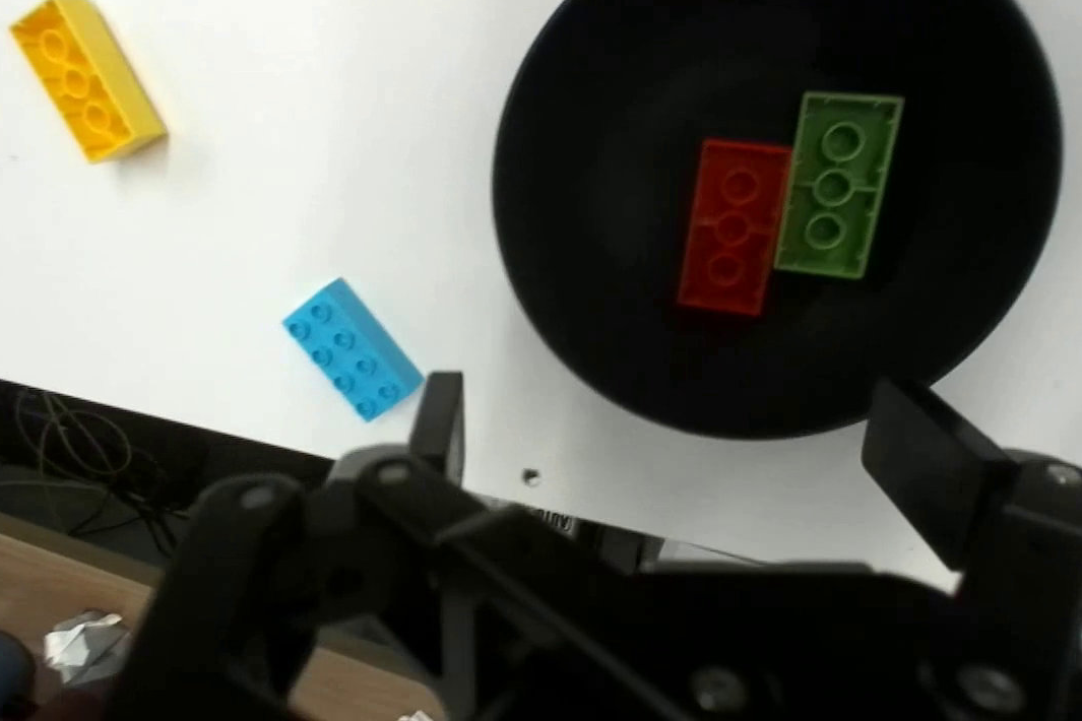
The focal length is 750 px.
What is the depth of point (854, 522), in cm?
34.5
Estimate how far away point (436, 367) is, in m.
0.37
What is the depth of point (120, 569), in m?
0.63
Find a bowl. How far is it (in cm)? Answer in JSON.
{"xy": [605, 296], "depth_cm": 29.8}
